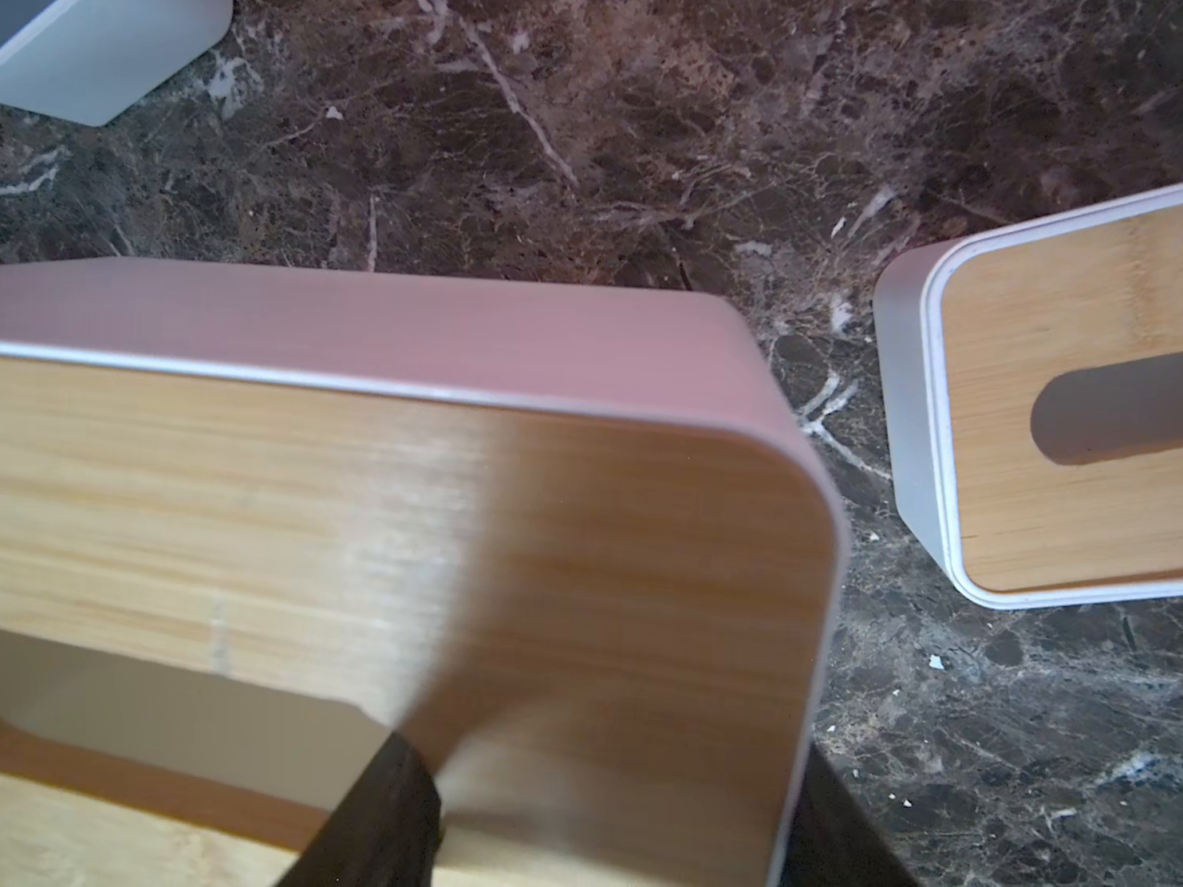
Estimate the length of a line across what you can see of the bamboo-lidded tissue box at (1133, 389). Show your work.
Real size ≈ 12.3 cm
Edges: (1116, 202), (1153, 596)
Size in pixels = √((1153 - 1116)² + (596 - 202)²) = 396 px
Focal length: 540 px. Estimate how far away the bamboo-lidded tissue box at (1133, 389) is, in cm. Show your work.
Depth = focal length · real size / size in pixels = 540 · 12.3 / 396 = 16.8 cm
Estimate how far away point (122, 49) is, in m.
0.252
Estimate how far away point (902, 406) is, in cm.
21.5
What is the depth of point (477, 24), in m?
0.247
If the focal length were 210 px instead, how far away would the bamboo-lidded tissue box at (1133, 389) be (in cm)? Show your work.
Depth = focal length · real size / size in pixels = 210 · 12.3 / 396 = 6.5 cm
